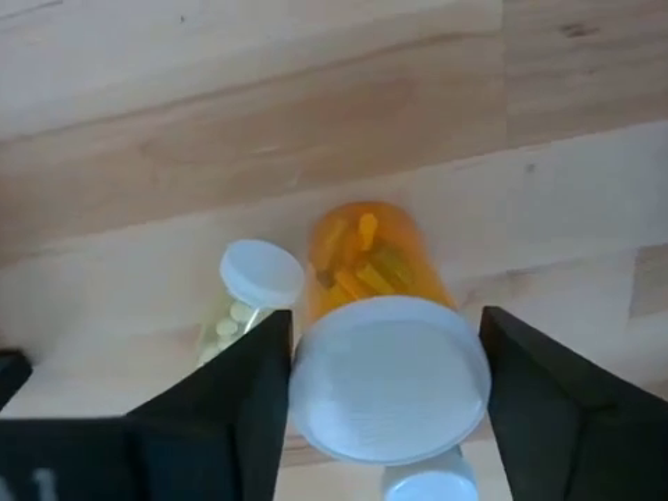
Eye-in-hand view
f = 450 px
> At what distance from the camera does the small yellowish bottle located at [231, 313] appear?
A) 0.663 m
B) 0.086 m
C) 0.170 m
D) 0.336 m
C
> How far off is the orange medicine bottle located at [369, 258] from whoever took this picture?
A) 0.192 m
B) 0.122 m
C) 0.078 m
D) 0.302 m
B
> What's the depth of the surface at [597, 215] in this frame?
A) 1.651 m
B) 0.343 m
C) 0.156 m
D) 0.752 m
C
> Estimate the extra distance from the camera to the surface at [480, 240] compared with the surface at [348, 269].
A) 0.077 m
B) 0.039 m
B
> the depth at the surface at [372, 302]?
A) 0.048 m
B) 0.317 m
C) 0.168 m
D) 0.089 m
D
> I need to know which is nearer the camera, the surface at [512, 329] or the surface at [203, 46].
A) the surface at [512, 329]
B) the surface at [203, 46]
A
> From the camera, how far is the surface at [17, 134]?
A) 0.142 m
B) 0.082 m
A
